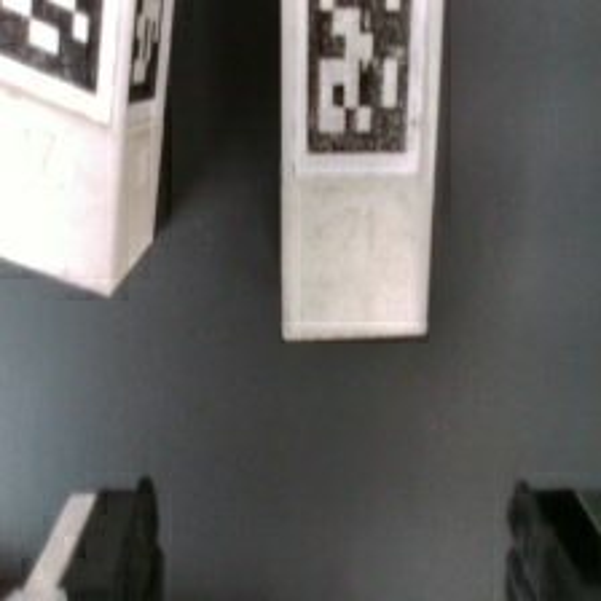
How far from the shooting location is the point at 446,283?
12.0cm

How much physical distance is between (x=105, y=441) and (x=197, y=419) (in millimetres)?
26

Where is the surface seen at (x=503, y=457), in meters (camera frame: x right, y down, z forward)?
(0.060, 0.028, 0.129)

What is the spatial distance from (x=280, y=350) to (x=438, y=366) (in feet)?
0.15

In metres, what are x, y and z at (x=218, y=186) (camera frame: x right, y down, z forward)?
(-0.023, -0.016, 0.111)

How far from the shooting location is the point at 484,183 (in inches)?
4.56

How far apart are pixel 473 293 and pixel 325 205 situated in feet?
0.19

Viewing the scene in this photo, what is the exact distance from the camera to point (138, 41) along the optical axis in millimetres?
83

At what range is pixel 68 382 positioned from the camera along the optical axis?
0.12m

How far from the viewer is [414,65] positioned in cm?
8.0

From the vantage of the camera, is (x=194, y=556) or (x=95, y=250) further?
(x=194, y=556)

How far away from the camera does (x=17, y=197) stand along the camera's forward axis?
79 mm

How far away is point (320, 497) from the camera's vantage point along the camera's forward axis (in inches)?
5.00

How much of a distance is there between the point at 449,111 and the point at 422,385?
4.4 centimetres

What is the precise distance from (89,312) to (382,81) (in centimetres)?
8.4

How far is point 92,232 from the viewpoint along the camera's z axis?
0.08 metres

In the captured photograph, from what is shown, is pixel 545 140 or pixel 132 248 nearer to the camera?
pixel 132 248

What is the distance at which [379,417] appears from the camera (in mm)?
124

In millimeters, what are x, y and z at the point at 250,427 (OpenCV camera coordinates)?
(-16, 21, 122)

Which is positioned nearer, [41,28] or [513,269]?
[41,28]
